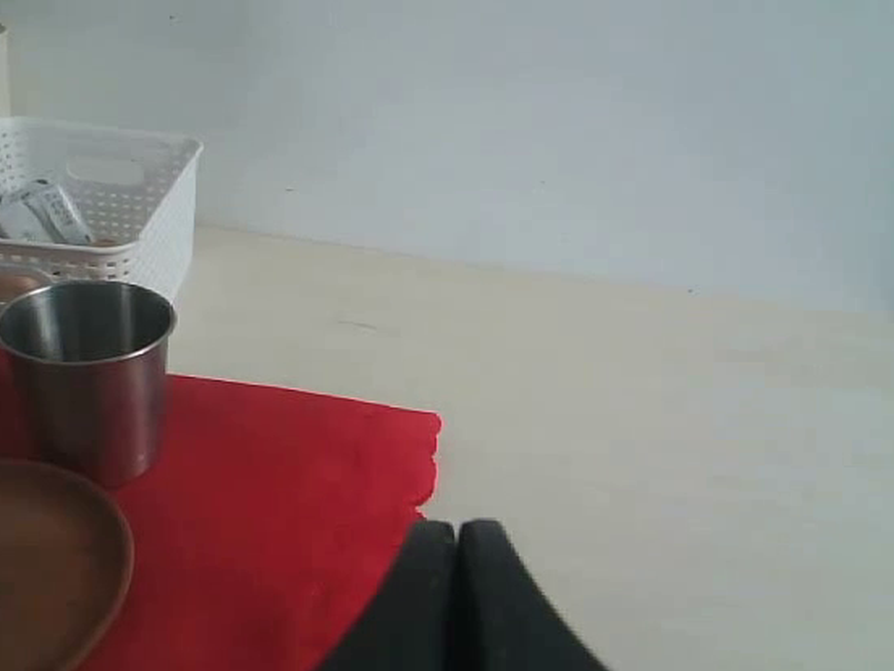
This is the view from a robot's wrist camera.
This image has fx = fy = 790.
Query: Which half of the photo would you search to find the white lattice basket @ column 128, row 178, right or left?
Result: left
Query: What sign is the white lattice basket @ column 128, row 178's horizontal offset from centre if rightward counts as positive, positive or negative?
Result: negative
